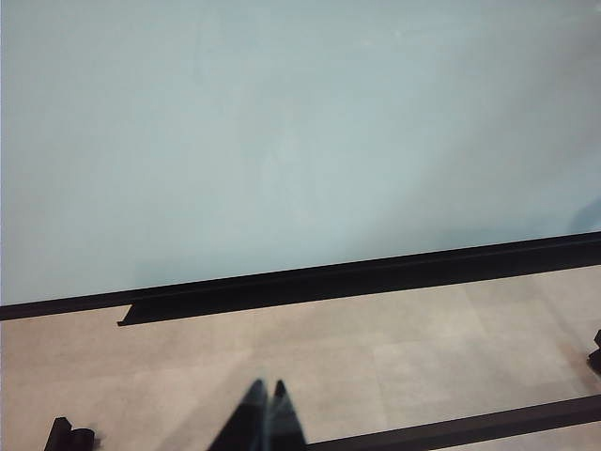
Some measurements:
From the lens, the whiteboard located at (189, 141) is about 45.6cm away.
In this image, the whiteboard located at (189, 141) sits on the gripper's left.
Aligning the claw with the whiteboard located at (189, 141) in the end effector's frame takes 12.2cm to the left and 6.2cm down.
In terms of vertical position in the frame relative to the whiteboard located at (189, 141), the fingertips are further down.
